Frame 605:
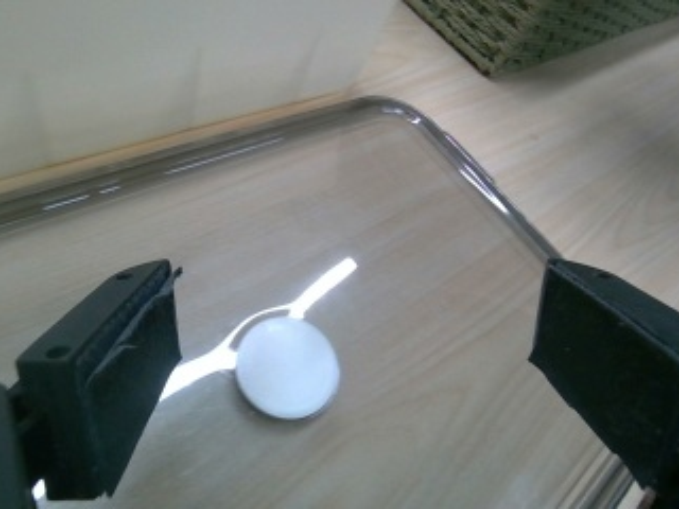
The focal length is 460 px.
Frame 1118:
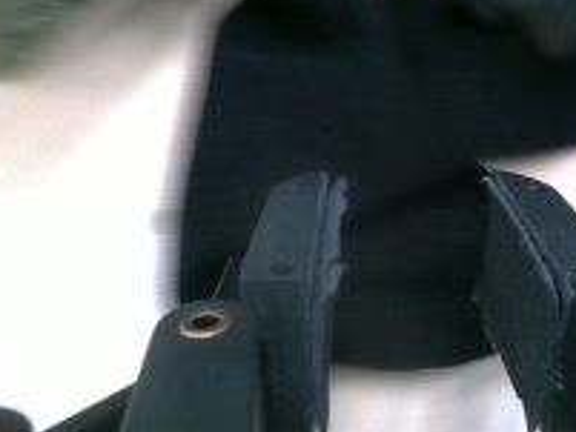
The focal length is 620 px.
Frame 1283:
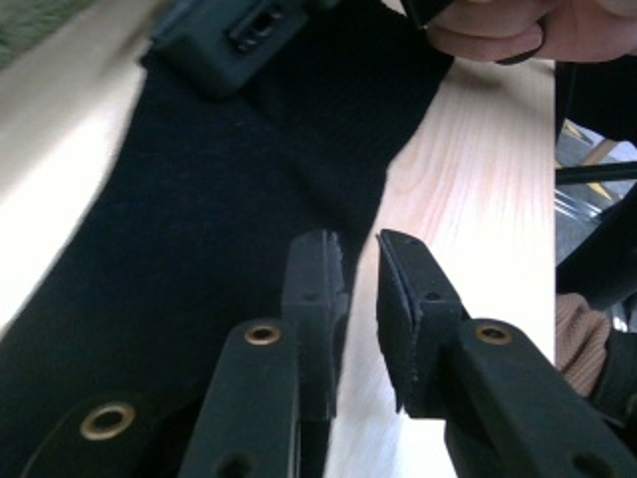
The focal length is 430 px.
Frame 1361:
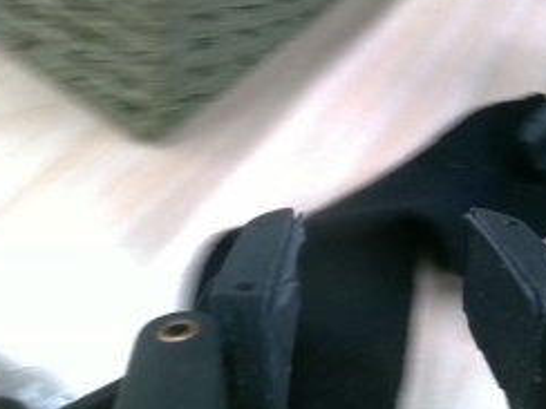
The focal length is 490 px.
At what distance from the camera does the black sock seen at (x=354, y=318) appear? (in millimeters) In camera coordinates, the black sock seen at (x=354, y=318) has a depth of 159 mm.
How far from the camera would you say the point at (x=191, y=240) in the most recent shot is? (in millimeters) The camera sees the point at (x=191, y=240) in the most recent shot at a depth of 166 mm.
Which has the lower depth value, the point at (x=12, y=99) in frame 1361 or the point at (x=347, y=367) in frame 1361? In the depth comparison of the point at (x=12, y=99) in frame 1361 and the point at (x=347, y=367) in frame 1361, the closer one is the point at (x=347, y=367) in frame 1361.
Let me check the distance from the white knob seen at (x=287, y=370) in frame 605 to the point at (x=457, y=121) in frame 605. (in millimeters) The white knob seen at (x=287, y=370) in frame 605 and the point at (x=457, y=121) in frame 605 sit about 189 mm from each other.
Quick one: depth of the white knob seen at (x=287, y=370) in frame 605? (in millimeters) The depth at the white knob seen at (x=287, y=370) in frame 605 is 154 mm.
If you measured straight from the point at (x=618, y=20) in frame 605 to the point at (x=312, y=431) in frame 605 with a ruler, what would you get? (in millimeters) As the crow flies, the point at (x=618, y=20) in frame 605 to the point at (x=312, y=431) in frame 605 is 424 mm.
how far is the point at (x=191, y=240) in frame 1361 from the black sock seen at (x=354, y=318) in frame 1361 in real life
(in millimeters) From the black sock seen at (x=354, y=318) in frame 1361 to the point at (x=191, y=240) in frame 1361 it is 60 mm.
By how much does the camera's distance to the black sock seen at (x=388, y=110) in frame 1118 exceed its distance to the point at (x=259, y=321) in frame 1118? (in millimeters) From the viewpoint, the black sock seen at (x=388, y=110) in frame 1118 is farther than the point at (x=259, y=321) in frame 1118 by approximately 96 mm.
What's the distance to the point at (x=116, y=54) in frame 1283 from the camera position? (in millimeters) The camera is separated from the point at (x=116, y=54) in frame 1283 by 146 mm.
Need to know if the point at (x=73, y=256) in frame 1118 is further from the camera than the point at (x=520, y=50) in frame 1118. No.
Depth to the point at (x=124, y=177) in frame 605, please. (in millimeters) The distance from the camera to the point at (x=124, y=177) in frame 605 is 178 mm.
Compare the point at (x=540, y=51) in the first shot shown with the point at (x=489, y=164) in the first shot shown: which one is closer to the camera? Comparing how far the point at (x=540, y=51) in the first shot shown and the point at (x=489, y=164) in the first shot shown are from the camera, the nearer is the point at (x=489, y=164) in the first shot shown.
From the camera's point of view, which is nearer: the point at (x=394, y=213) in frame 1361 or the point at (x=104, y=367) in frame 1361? Between the point at (x=104, y=367) in frame 1361 and the point at (x=394, y=213) in frame 1361, the nearer to the camera turns out to be the point at (x=104, y=367) in frame 1361.
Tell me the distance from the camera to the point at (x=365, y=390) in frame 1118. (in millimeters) The camera is separated from the point at (x=365, y=390) in frame 1118 by 133 mm.
